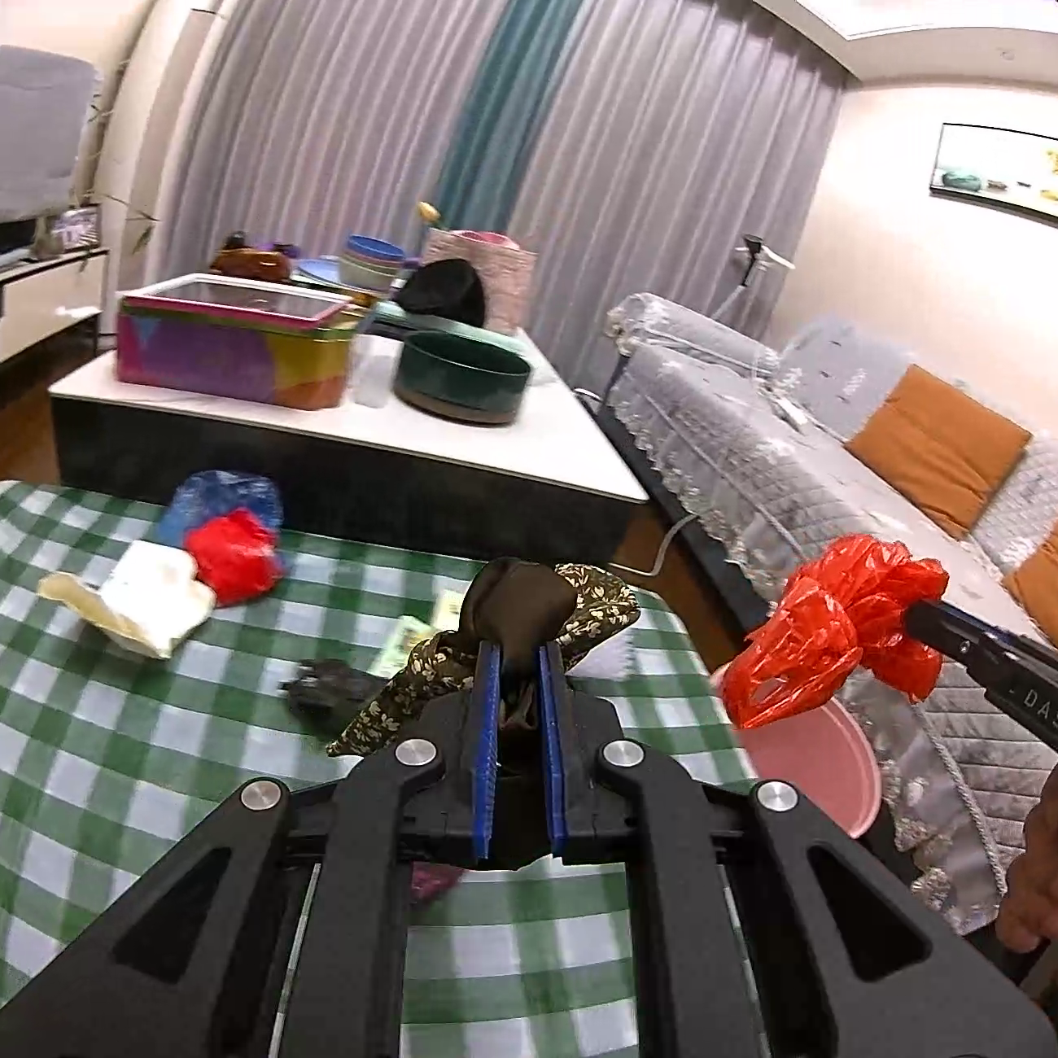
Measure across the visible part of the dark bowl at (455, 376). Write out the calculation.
Physical size ~ 12.7 cm
Edge pixels: (399, 362), (523, 393)
Size in pixels = sqrt((523 - 399)**2 + (393 - 362)**2) = 128 px
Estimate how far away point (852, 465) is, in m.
1.124
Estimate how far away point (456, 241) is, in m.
0.796
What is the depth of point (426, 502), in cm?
42.2
